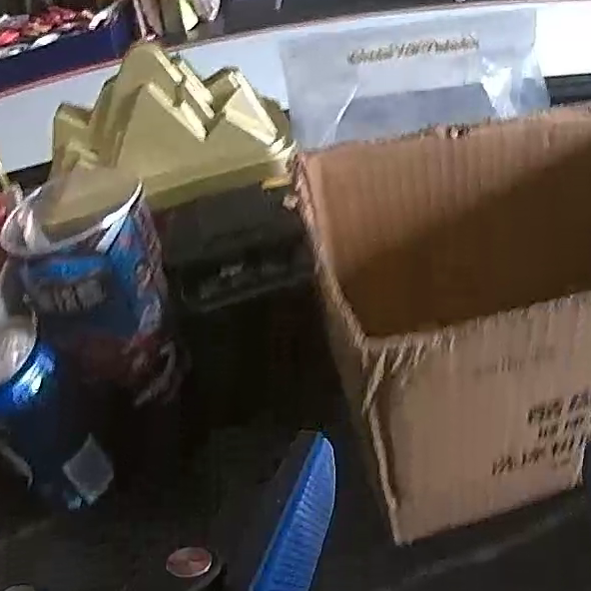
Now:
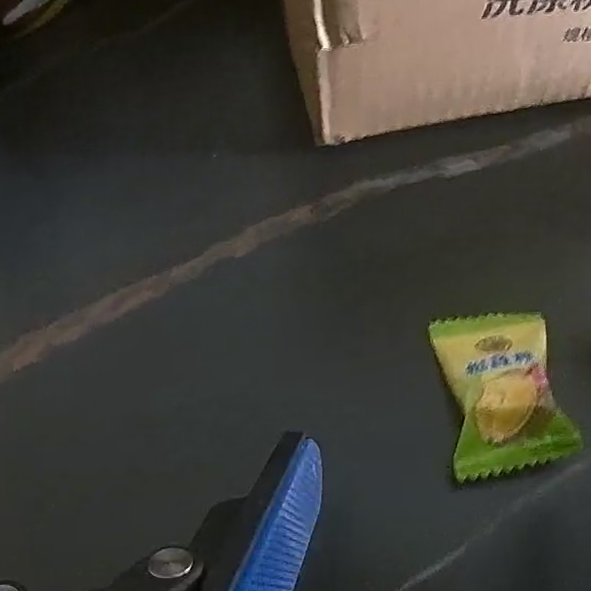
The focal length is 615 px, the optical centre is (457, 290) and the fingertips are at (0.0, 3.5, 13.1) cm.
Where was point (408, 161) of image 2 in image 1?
[452, 551]
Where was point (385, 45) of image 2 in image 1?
[431, 499]
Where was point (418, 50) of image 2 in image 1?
[452, 497]
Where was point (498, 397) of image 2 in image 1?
out of view
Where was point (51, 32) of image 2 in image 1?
[172, 413]
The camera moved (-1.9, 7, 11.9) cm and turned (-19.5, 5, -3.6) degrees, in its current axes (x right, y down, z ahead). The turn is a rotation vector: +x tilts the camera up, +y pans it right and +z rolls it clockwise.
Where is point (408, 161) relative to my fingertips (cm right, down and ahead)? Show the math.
Same point in image 1: (452, 551)
Lens distortion: too large to triangulate
Estimated depth ≈ 20.0 cm
Right of the camera = (x - centre x) * depth / focal length = (408 - 457) * 20.0 / 615 = -1.6 cm
Down from the camera = (y - centre y) * depth / focal length = (161 - 290) * 20.0 / 615 = -4.2 cm
From the fingertips = (right, down, depth) - fingertips = (-1.6, -4.2, 20.0) - (0.0, 3.5, 13.1) = (-1.6, -7.7, 6.9) cm
Would closing now pinch that exact spot? no
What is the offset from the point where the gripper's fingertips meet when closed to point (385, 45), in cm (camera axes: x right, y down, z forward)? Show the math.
Same point in image 1: (431, 499)
Lens distortion: too large to triangulate
Estimated depth ≈ 16.7 cm
Right of the camera ≈ -2.1 cm
Down from the camera ≈ -7.1 cm
From the fingertips = (right, down, depth) - fingertips = (-2.1, -7.1, 16.7) - (0.0, 3.5, 13.1) = (-2.1, -10.6, 3.6) cm
Would closing now pinch that exact spot? no
